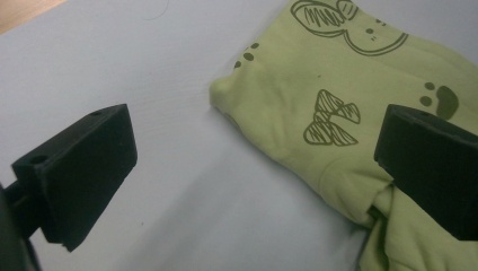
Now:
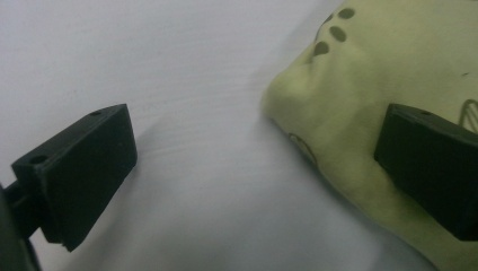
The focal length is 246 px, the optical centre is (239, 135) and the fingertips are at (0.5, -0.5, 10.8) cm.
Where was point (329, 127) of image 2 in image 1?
[244, 107]
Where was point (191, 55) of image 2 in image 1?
[169, 74]
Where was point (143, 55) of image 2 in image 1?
[140, 75]
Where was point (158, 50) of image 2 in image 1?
[149, 71]
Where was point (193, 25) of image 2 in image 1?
[171, 55]
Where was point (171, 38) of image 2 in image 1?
[157, 64]
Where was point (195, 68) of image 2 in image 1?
[172, 81]
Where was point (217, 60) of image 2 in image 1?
[185, 76]
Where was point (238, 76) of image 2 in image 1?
[198, 85]
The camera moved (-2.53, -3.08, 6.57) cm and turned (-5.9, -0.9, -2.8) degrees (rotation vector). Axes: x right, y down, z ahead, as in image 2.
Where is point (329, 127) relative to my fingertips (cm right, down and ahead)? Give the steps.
In image 1: (244, 107)
Lens distortion: small
With the camera's turn undone = (244, 107) rotated by (5.9, 0.9, 2.8) degrees = (250, 81)
Disparity in x = 250 - 329 = -79 px
Pixels from centre = 250 - 239 = 11 px
Depth = (focal length · move right - pixels from centre · move ahead) / disparity = (246 · (-2.53) - 11 · 6.57) / (-79) = (-622.38 - 72.27) / (-79) = -694.65 / (-79) = 8.8 cm
Right of the camera = (x - centre x) · depth / focal length = (329 - 239) · 8.8 / 246 = 3.2 cm
Down from the camera = (y - centre y) · depth / focal length = (127 - 135) · 8.8 / 246 = -0.3 cm
Offset = (right, down, depth) - fingertips = (3.2, -0.3, 8.8) - (0.5, -0.5, 10.8) = (2.7, 0.2, -2.0) cm
Between the fingers? maybe
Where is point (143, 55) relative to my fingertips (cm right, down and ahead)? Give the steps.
In image 1: (140, 75)
Lens distortion: small, but the shift is too small to rely on once the turn is undone
Depth ≈ 11.4 cm
Right of the camera = (x - centre x) · depth / focal length = (143 - 239) · 11.4 / 246 = -4.4 cm
Down from the camera = (y - centre y) · depth / focal length = (55 - 135) · 11.4 / 246 = -3.7 cm
Offset = (right, down, depth) - fingertips = (-4.4, -3.7, 11.4) - (0.5, -0.5, 10.8) = (-4.9, -3.2, 0.6) cm
Between the fingers? no
